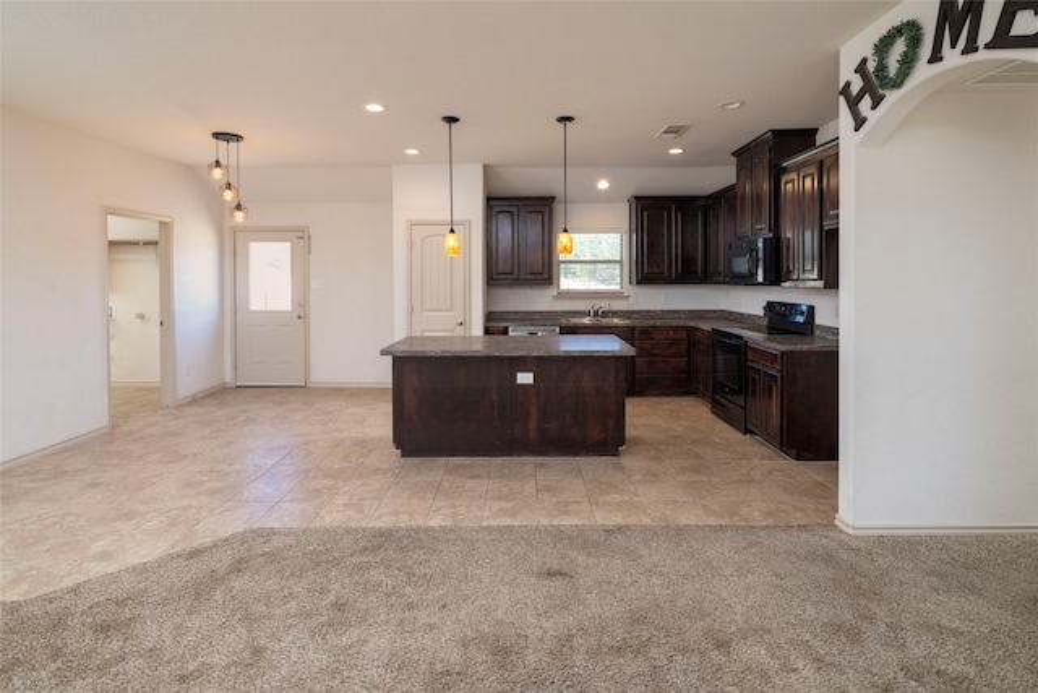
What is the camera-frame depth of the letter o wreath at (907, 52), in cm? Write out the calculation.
Edge pixels: (904, 20), (886, 91)
Physical size parallel to the image plane ~ 33.7 cm
Size in pixels = sqrt((904 - 886)**2 + (91 - 20)**2) = 73 px
Focal length ~ 620 px
Distance from the camera = focal length * physical size / size in pixels = 620 * 33.7 / 73 = 286.2 cm
